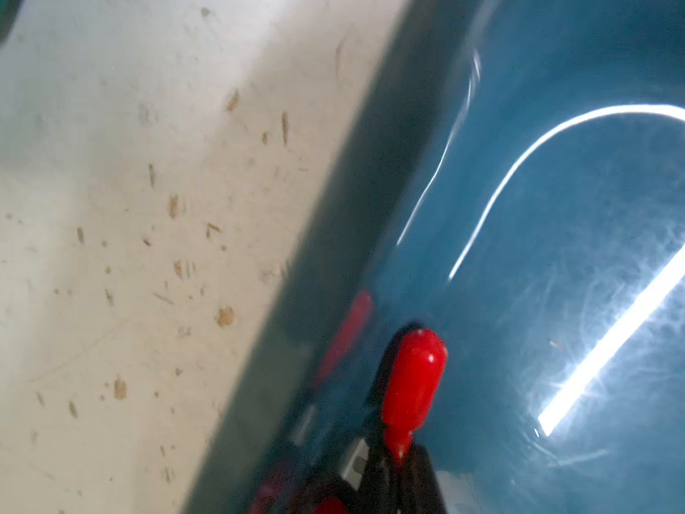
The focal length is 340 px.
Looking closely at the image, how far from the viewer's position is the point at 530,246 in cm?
7.8

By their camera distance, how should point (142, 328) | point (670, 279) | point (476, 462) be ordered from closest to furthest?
point (670, 279) → point (476, 462) → point (142, 328)

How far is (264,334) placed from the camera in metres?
0.104

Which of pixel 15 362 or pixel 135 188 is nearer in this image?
pixel 135 188

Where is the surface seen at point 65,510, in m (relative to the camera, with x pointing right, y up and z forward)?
(-0.095, -0.084, 0.135)

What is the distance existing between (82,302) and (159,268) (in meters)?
0.029

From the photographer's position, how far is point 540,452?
8.4cm

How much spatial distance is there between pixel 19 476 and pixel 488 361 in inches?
6.49

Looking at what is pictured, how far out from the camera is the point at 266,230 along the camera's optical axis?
3.91 inches

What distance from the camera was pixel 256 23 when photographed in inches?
3.62

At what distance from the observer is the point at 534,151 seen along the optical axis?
0.242 feet

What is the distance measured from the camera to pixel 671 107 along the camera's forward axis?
6.4cm

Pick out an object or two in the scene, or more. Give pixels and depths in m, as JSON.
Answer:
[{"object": "storage box", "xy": [653, 361], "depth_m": 0.072}, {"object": "held sleeve", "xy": [411, 383], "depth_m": 0.085}]

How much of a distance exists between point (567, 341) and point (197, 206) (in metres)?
0.105

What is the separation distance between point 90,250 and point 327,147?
0.078m

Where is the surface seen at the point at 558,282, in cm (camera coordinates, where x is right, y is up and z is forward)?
(5.3, -0.6, 7.7)

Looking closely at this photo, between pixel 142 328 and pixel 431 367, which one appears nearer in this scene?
pixel 431 367

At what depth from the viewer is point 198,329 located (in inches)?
4.32
